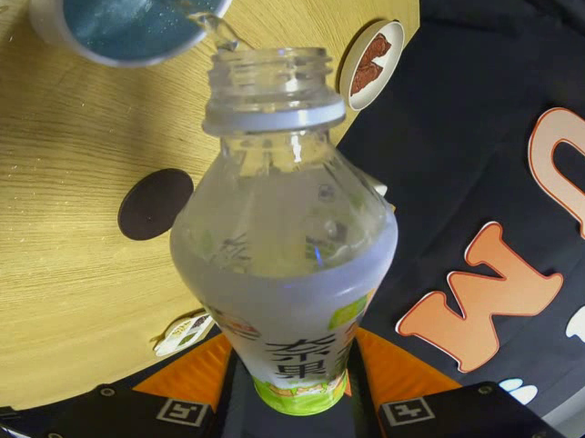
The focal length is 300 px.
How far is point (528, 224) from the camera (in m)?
0.535
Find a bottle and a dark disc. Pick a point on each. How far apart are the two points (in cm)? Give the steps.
Bottle: pixel (284, 249), depth: about 6.6 cm
Dark disc: pixel (153, 203), depth: about 34.9 cm
Offset across the image: about 18.5 cm
Depth offset = 34.9 - 6.6 = 28.3 cm
Total distance = sqrt(offset across the image^2 + depth offset^2) = sqrt(18.5^2 + 28.3^2) = 33.8 cm
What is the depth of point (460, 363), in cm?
54.7
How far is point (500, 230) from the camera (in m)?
0.559
